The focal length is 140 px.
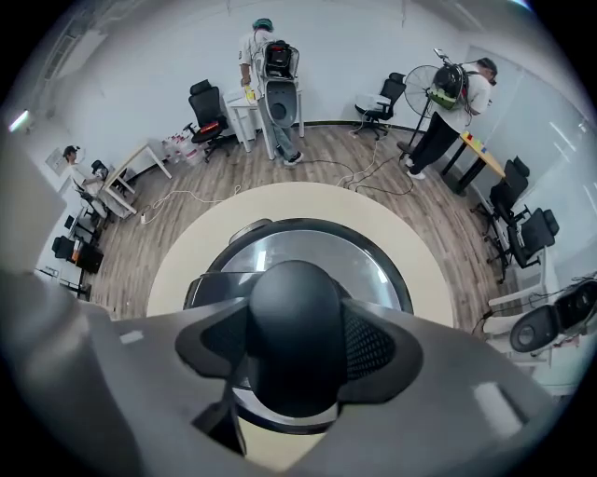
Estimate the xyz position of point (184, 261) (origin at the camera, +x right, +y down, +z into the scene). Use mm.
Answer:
(-396, 97, 412)

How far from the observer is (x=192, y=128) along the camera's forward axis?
1.717 m

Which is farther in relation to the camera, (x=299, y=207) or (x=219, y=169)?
(x=219, y=169)

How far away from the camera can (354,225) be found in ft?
1.448

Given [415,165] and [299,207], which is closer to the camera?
[299,207]

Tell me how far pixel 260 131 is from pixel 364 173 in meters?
2.075

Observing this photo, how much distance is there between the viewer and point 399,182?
153.2cm

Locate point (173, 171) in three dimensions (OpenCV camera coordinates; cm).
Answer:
(-239.6, -120.5, 208.5)

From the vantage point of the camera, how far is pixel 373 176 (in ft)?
5.202

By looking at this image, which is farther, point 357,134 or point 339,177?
point 357,134

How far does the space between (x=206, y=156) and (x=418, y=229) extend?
3.287 meters

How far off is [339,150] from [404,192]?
1090 mm

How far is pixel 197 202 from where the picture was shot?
1616mm

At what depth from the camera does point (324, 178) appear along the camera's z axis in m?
1.602

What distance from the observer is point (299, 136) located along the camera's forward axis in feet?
6.943

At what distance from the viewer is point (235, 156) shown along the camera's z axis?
2024mm

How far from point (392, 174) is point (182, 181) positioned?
3209 millimetres

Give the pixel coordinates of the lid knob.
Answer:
(295,306)
